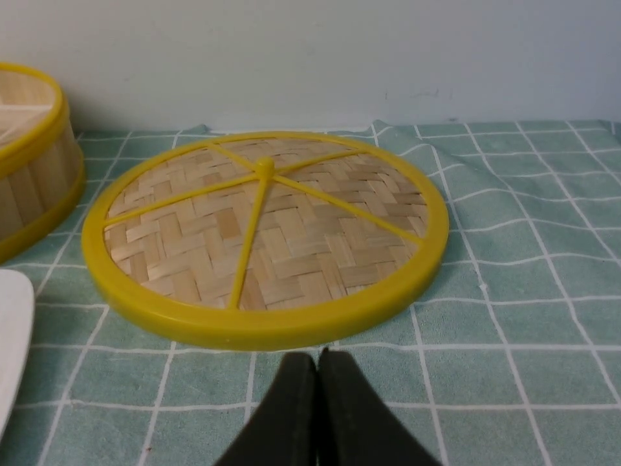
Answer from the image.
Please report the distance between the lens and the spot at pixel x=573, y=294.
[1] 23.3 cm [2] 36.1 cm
2

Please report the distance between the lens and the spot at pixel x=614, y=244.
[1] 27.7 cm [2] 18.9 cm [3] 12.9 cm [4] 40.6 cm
4

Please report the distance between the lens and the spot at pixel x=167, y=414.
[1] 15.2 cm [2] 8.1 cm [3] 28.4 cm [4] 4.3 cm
3

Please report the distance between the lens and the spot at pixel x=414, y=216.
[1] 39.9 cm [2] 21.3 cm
1

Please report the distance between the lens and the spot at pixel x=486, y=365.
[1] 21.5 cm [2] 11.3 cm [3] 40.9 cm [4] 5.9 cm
2

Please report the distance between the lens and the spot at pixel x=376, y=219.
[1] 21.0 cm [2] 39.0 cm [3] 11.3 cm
2

